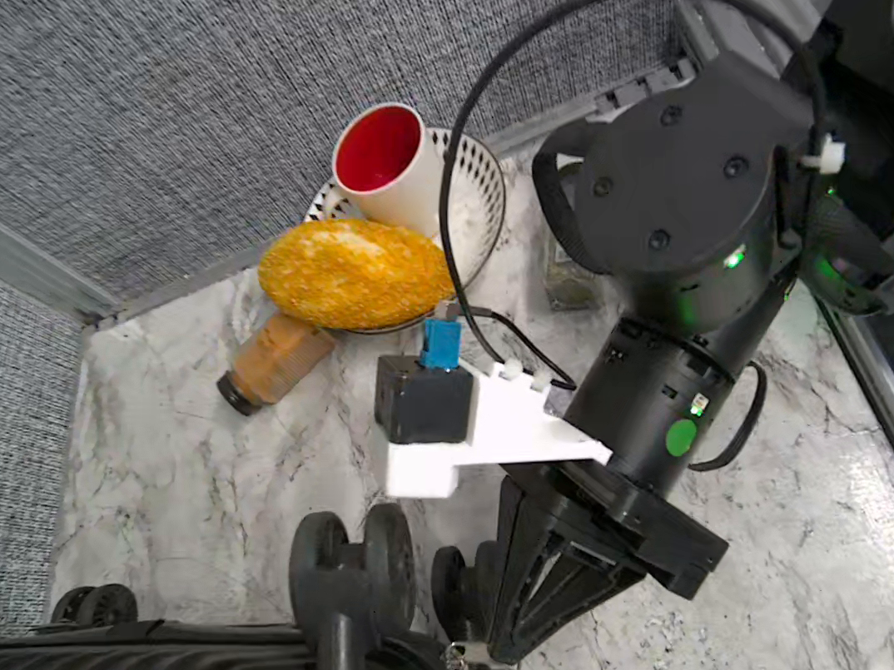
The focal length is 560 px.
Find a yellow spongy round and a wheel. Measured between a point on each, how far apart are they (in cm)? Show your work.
Yellow spongy round: at (350, 274), depth ≈ 42.8 cm
Wheel: at (101, 607), depth ≈ 45.3 cm
Offset in the image plane ≈ 32.4 cm
Depth offset = 45.3 − 42.8 = 2.5 cm
Total distance = √(offset in the image plane² + depth offset²) = √(32.4² + 2.5²) = 32.5 cm
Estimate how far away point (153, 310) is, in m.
0.609
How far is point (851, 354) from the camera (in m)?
0.373
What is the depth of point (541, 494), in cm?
24.0
